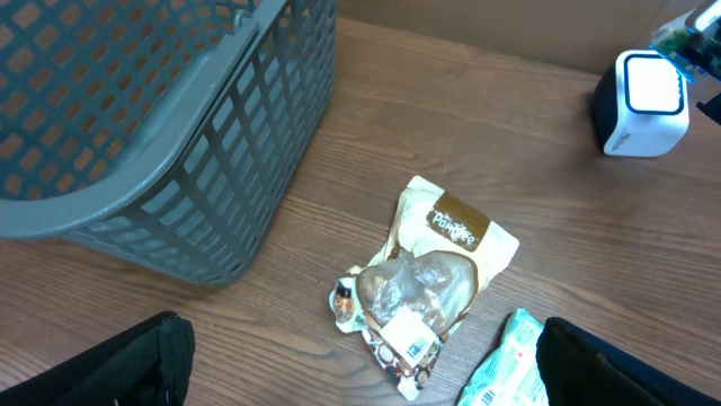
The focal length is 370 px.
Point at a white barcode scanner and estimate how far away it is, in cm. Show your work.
Location: (639, 96)
Edges: (641, 51), (641, 156)
Size in the image = 156 - 51 = 105 px
True size ~ 13.9 cm
Distance = focal length * true size / size in the image = 370 * 13.9 / 105 = 49.0 cm
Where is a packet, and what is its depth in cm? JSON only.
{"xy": [399, 299], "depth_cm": 38.6}
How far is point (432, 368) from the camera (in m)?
0.384
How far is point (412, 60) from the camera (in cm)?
61.3
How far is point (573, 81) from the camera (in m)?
0.585
